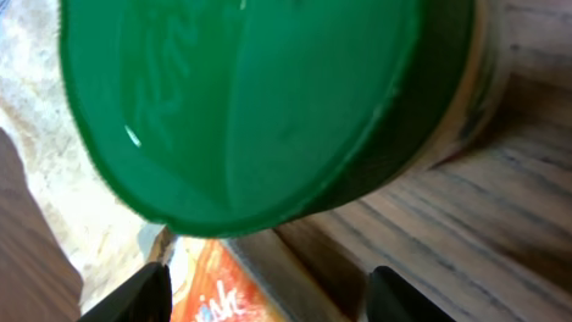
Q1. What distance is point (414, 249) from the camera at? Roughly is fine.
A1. 12 cm

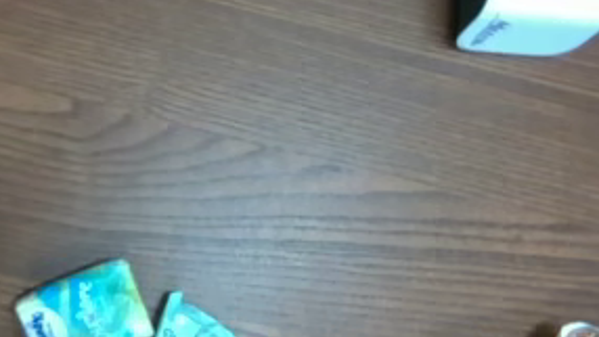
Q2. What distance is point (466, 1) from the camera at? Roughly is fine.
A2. 50 cm

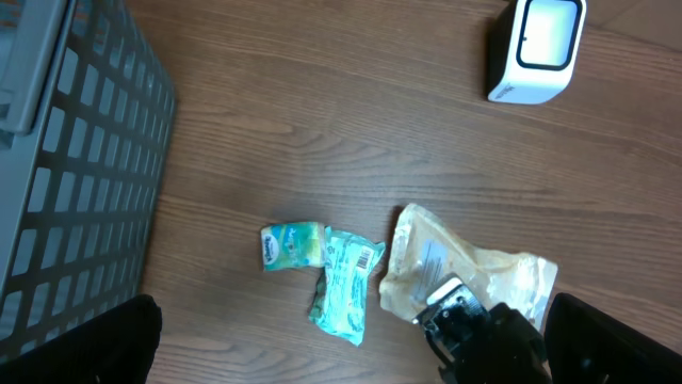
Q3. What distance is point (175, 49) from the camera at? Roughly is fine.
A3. 44 cm

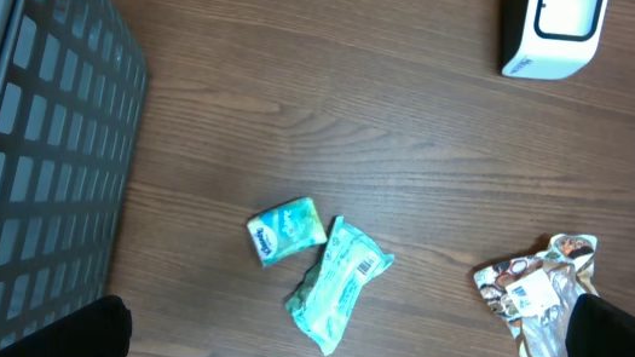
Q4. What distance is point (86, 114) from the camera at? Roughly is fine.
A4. 31 cm

